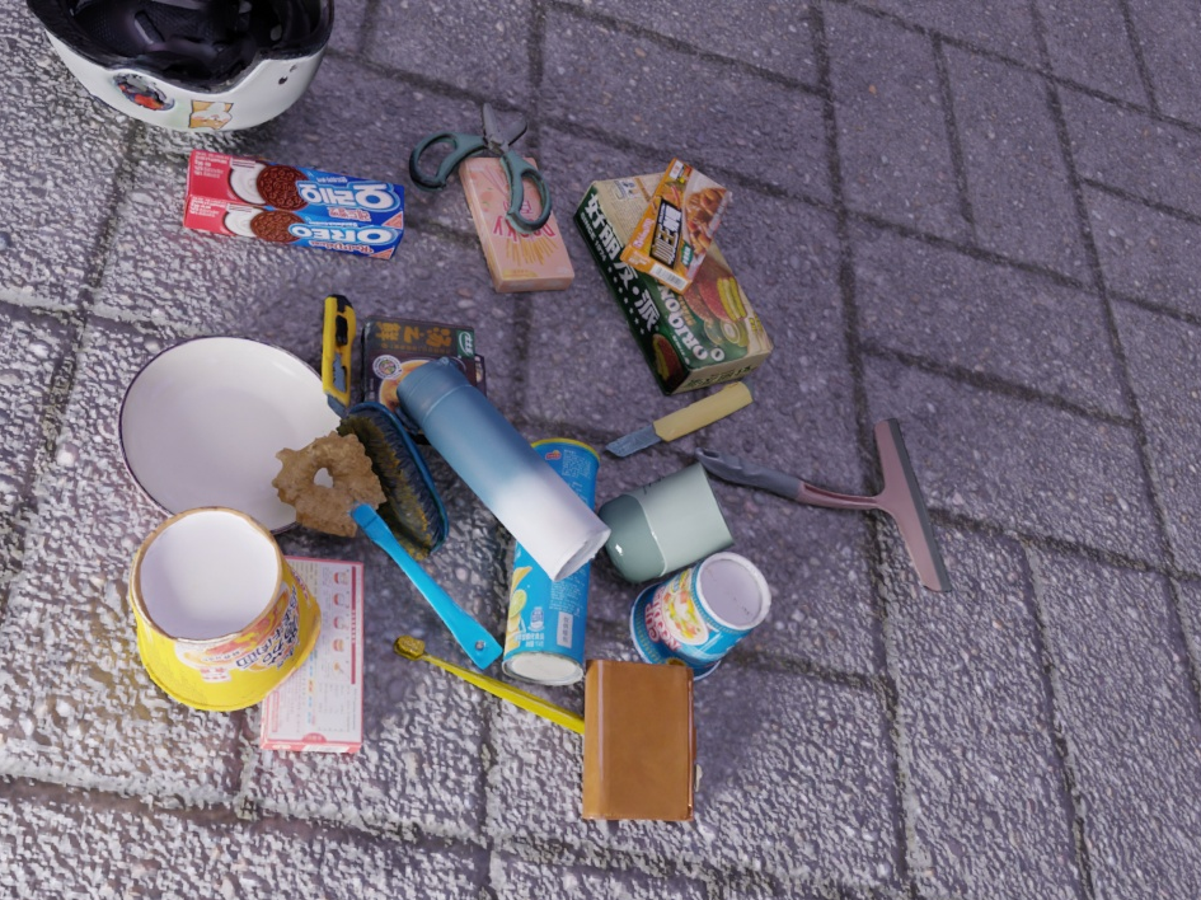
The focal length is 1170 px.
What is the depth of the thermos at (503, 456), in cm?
98.9
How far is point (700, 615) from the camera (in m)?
0.983
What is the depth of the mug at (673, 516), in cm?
106.8
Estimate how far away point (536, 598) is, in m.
0.993
